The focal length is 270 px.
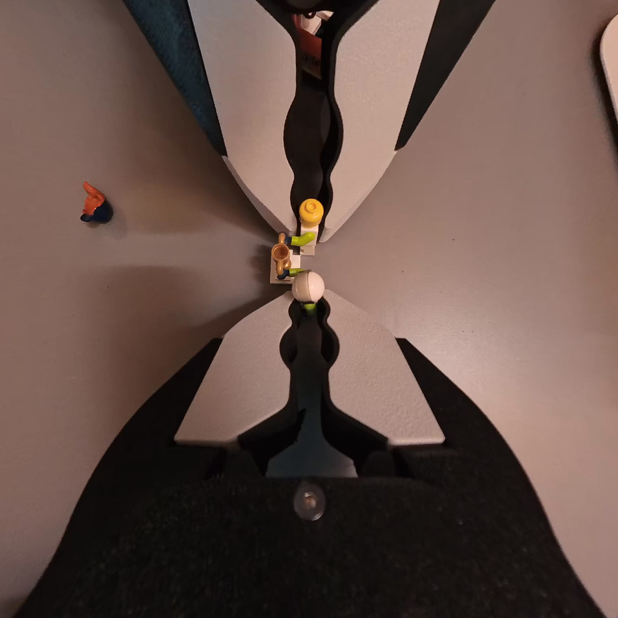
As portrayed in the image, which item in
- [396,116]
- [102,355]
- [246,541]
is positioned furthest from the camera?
[102,355]

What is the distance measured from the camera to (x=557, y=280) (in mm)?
151

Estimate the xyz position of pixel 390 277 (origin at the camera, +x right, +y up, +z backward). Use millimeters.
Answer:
(45, 17, -151)

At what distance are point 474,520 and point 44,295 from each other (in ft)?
0.674

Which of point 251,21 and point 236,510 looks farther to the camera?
point 251,21

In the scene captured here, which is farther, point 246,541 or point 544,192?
point 544,192

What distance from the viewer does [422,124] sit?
158 millimetres

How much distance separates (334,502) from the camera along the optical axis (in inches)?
1.92

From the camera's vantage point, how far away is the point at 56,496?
0.455ft

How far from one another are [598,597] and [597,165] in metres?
0.232

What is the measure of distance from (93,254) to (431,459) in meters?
0.184

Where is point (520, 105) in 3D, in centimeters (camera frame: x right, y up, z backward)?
(12.3, 11.8, -15.9)

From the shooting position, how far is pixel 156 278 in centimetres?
14.9

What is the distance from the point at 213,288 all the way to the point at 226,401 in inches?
3.55

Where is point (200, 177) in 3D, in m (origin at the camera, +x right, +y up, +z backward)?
(-0.062, 0.074, -0.155)

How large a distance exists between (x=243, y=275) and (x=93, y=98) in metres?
0.136

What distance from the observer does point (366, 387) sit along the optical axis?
0.076 m

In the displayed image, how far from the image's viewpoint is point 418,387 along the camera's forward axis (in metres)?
0.077

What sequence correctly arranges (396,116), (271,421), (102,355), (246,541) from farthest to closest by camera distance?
(102,355) > (396,116) > (271,421) > (246,541)

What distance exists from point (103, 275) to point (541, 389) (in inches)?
9.74

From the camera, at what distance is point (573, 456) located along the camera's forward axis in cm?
14.2

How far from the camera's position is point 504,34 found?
16.3cm

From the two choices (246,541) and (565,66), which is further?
(565,66)
